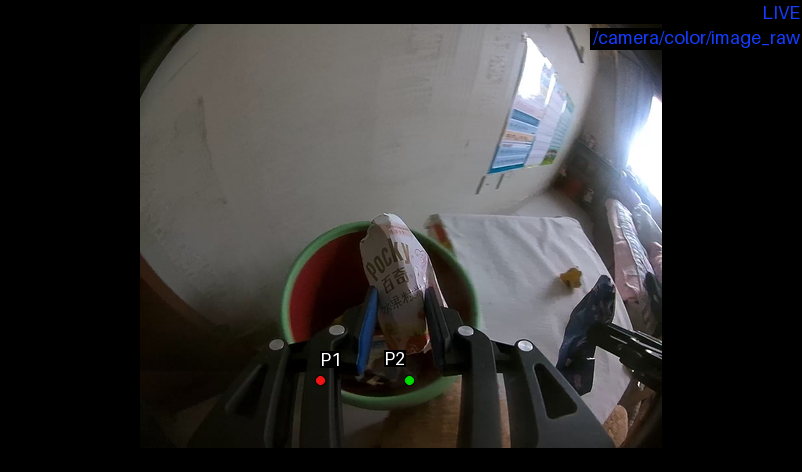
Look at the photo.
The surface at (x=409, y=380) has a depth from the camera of 26.6 centimetres.
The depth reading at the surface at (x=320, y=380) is 5.0 centimetres.
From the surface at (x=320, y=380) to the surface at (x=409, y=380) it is 27.9 centimetres.
